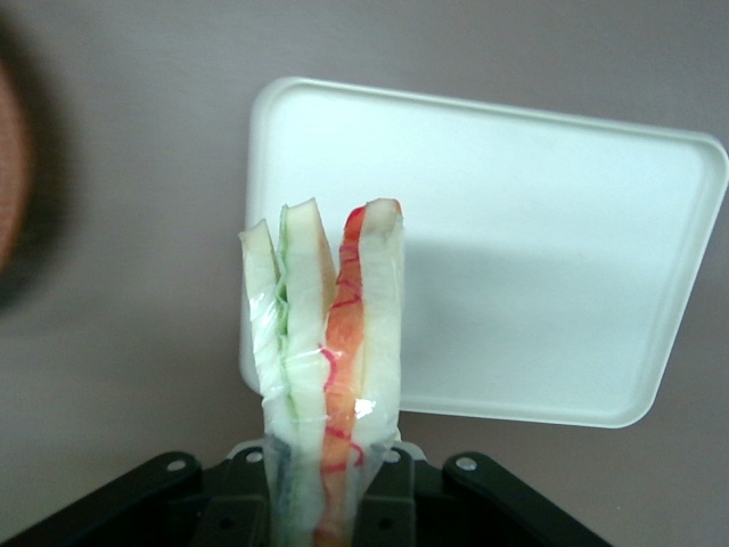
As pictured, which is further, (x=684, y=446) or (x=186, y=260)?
(x=684, y=446)

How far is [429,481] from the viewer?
0.113 m

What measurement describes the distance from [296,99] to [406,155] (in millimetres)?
93

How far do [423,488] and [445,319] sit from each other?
28.1cm

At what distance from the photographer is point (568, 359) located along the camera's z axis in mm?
396

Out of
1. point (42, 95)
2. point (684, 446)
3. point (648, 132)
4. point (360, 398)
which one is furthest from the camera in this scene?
point (684, 446)

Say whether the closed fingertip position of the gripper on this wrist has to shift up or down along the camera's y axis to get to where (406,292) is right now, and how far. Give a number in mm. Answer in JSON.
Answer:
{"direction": "up", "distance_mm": 42}

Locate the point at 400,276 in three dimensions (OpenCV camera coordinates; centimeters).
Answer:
(1.0, -0.1, 13.6)

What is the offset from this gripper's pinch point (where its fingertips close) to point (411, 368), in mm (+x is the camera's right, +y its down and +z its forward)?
(51, 27, 230)

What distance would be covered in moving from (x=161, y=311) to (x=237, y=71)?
0.204 meters

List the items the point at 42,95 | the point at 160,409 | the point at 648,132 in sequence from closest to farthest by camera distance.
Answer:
1. the point at 42,95
2. the point at 648,132
3. the point at 160,409

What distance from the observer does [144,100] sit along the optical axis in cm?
32.8

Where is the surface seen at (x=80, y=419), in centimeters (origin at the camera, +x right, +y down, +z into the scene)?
(-26.1, 12.8, 39.9)

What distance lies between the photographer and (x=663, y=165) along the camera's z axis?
13.97 inches

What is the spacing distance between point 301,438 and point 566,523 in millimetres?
67

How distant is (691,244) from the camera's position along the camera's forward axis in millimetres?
372

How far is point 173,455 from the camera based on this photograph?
0.116 m

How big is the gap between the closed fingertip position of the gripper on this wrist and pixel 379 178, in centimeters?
22.9

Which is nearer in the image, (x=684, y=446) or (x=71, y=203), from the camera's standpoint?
(x=71, y=203)

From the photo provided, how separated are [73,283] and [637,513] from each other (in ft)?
1.883

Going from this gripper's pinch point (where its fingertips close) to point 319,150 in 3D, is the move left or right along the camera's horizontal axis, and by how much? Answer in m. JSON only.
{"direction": "left", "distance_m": 0.025}

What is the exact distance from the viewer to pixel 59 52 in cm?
31.6

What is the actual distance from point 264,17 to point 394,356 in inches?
11.64

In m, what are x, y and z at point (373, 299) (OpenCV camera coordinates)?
(0.002, 0.006, 0.129)

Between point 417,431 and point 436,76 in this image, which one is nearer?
point 436,76

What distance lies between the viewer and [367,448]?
11.9 centimetres

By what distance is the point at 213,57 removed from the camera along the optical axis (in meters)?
0.323
